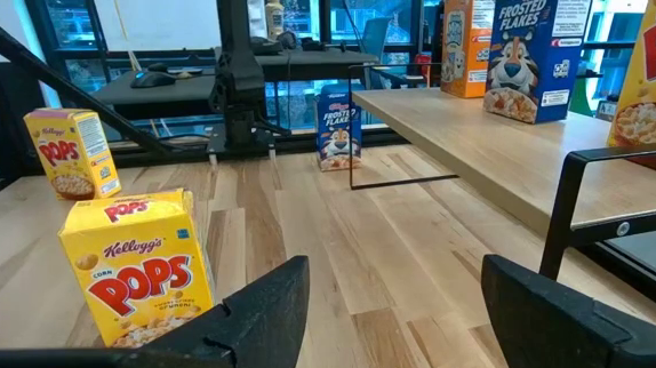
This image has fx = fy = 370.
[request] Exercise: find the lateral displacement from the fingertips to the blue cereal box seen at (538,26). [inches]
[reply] Right 5.4 in
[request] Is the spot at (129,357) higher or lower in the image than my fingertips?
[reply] Lower
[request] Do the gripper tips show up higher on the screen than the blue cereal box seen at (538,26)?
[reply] No
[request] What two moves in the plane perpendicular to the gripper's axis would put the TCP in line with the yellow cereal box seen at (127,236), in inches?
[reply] Left 6.3 in, down 1.7 in
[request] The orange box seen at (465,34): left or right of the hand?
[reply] Right
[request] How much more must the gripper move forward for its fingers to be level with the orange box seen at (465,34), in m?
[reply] 0.383 m
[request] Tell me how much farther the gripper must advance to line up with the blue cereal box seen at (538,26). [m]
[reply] 0.252 m
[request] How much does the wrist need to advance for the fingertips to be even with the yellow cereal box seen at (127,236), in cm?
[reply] 11.2 cm
